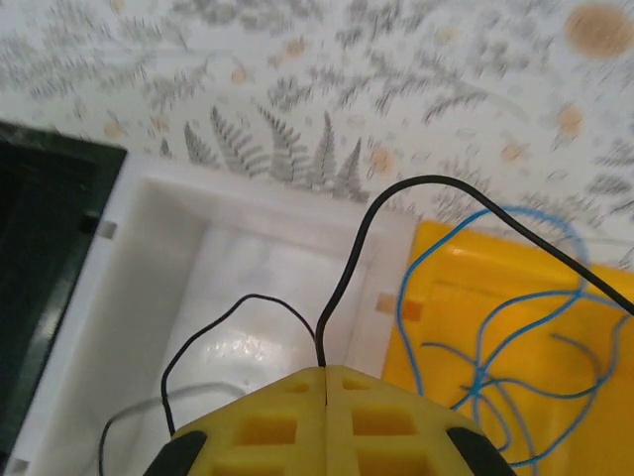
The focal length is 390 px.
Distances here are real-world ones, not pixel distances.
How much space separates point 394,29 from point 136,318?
0.763 feet

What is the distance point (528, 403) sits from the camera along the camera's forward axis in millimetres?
200

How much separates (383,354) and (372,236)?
0.043 metres

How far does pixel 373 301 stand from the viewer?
143 millimetres

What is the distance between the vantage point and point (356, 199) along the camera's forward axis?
23.0 centimetres

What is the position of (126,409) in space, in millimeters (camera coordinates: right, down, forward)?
(-98, 86, 193)

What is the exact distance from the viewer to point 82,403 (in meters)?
0.154

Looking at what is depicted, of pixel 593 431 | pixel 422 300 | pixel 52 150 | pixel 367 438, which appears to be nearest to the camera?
pixel 367 438

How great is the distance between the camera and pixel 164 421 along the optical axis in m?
0.208

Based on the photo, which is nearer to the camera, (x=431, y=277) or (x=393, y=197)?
(x=431, y=277)

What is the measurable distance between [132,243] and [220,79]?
0.141 m

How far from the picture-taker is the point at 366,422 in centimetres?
7.2

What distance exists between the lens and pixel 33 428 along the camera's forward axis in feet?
0.451

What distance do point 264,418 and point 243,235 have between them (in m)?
0.162

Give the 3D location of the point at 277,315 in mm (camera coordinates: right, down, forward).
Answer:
(-24, 44, 217)

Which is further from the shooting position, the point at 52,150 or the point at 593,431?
the point at 593,431

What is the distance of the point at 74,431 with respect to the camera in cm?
15.3

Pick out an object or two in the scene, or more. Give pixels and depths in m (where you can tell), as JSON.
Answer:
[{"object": "white bin", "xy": [249, 269], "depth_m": 0.223}, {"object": "yellow bin", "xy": [446, 298], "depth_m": 0.212}, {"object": "thin black cable", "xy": [351, 263]}]
